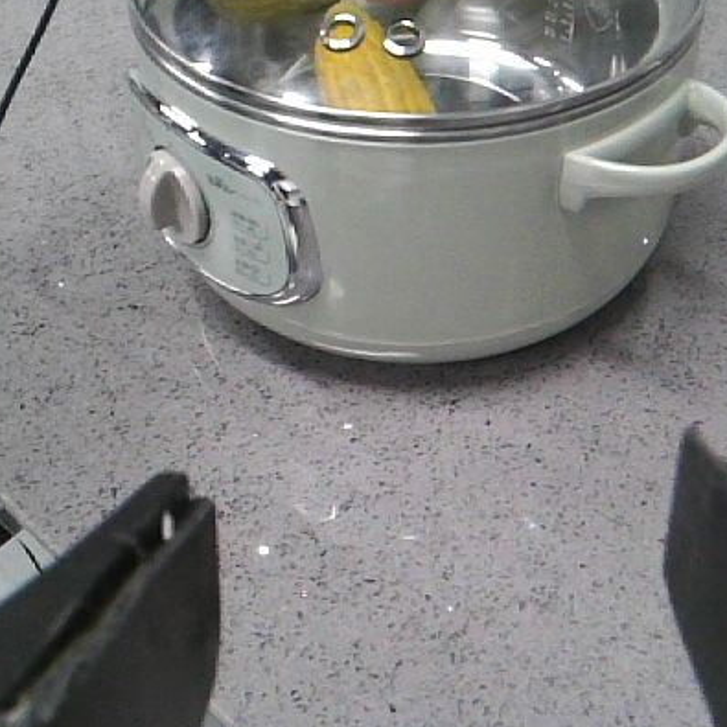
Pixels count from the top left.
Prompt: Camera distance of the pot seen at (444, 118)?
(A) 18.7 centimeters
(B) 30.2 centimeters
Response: (B)

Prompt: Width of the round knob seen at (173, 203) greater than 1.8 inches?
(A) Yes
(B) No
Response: (B)

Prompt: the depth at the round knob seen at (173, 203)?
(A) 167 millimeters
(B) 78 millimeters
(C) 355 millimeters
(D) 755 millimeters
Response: (C)

